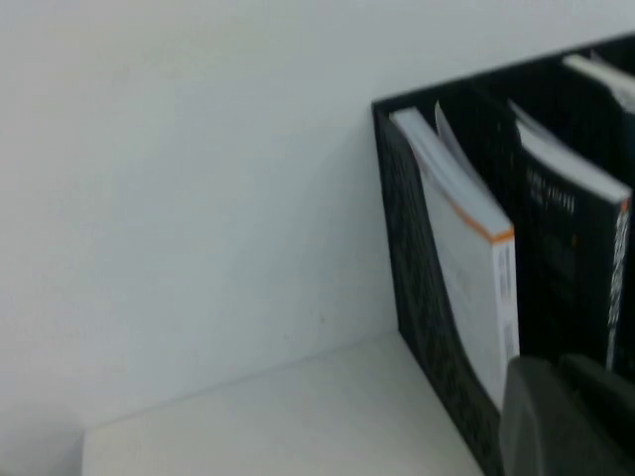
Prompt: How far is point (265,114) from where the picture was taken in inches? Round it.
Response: 19 inches.

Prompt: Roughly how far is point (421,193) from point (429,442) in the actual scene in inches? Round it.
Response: 10 inches.

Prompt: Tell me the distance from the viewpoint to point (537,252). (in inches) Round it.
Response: 19 inches.

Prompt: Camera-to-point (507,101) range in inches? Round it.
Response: 20 inches.

